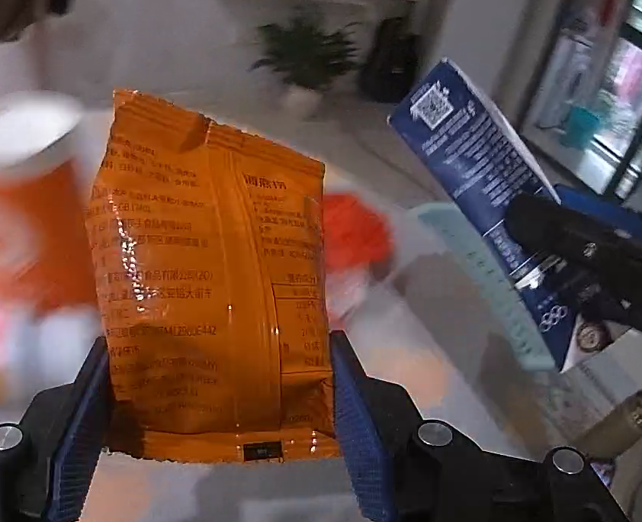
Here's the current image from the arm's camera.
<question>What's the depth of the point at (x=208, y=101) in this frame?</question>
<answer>2.02 meters</answer>
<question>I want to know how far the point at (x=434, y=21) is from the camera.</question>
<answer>2.50 meters</answer>
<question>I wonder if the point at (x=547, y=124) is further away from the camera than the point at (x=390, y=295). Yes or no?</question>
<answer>Yes</answer>
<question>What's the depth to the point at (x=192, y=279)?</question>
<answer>0.10 meters</answer>
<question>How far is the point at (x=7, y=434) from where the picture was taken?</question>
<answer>0.06 meters</answer>
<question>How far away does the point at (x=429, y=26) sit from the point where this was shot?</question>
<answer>2.57 meters</answer>
